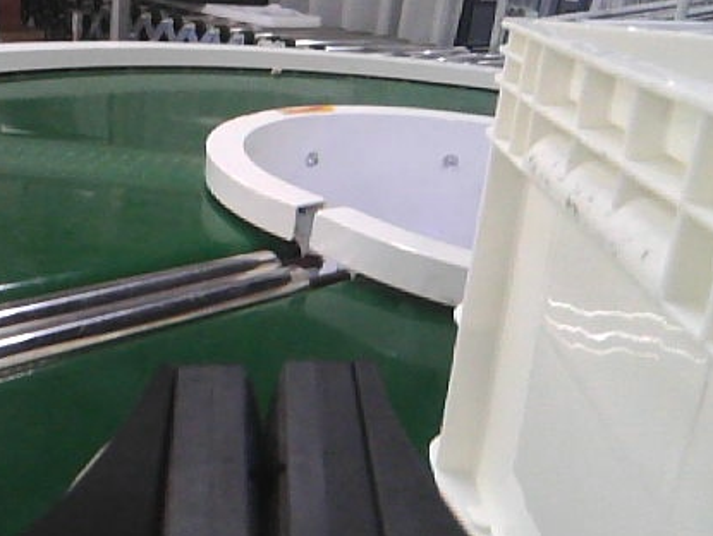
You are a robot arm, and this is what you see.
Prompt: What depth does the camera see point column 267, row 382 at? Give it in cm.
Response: 51.4

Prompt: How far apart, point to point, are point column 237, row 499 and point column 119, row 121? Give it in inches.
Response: 39.7

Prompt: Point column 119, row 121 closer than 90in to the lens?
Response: yes

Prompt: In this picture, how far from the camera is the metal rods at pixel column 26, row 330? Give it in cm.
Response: 52.5

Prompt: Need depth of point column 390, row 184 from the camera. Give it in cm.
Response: 110.3

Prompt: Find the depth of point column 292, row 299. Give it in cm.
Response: 62.3

